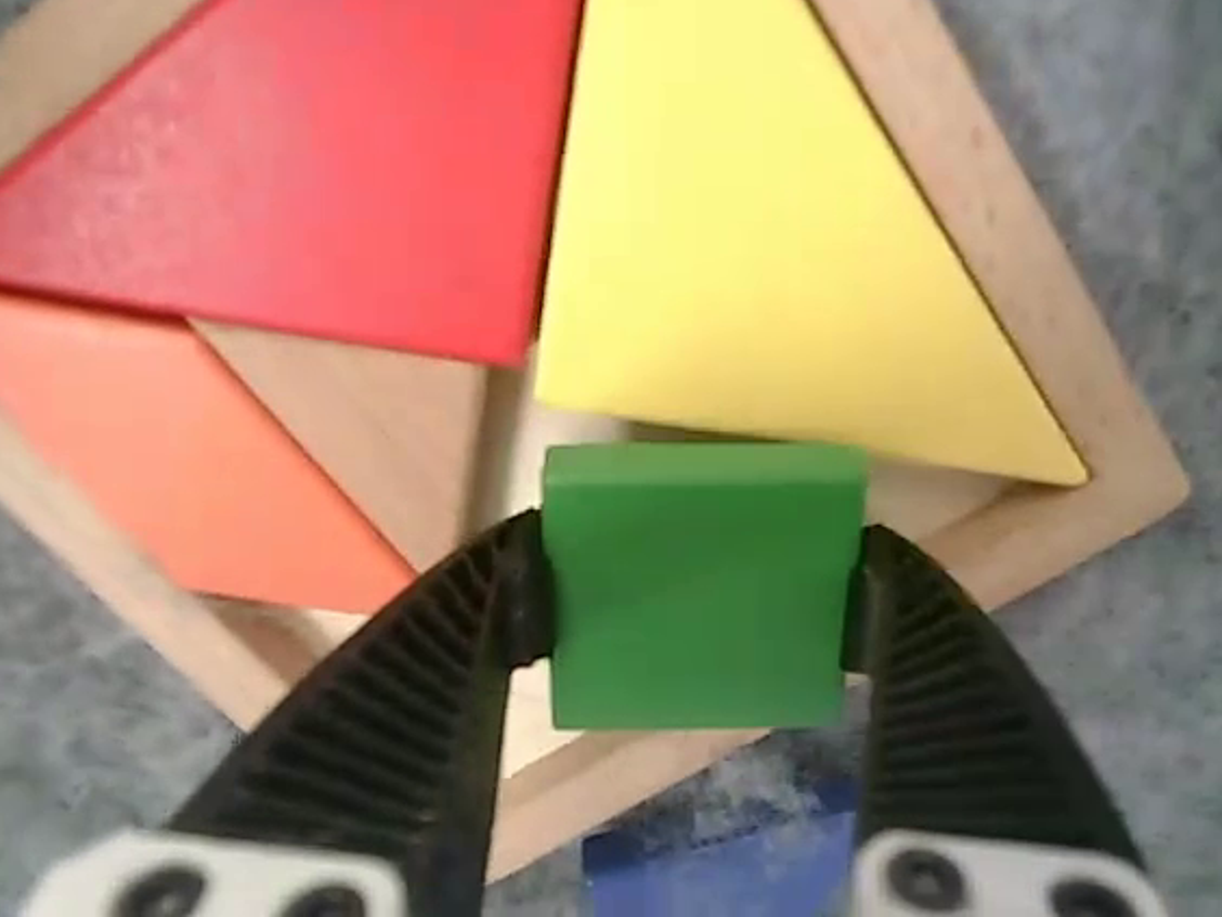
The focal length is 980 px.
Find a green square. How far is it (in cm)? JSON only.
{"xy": [700, 558], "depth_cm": 11.3}
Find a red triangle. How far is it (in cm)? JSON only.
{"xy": [326, 159], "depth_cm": 10.8}
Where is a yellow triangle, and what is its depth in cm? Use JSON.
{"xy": [759, 276], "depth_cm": 11.3}
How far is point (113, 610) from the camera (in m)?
0.141
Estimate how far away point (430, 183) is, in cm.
10.9
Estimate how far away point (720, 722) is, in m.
0.121
